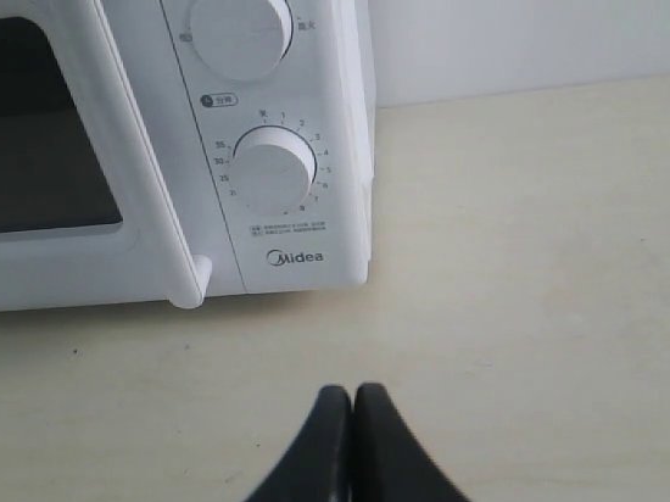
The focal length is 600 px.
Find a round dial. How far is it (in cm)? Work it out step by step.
Pixel: (243, 37)
Opposite edges: (193, 40), (290, 40)
Apparent size = 290 − 193 = 97 px
True size ≈ 4.6 cm
Distance from the camera = focal length × true size ÷ apparent size = 600 × 4.6 ÷ 97 = 28.5 cm
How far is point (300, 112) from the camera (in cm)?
31.9
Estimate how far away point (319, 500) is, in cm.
7.6
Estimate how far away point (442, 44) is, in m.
0.64
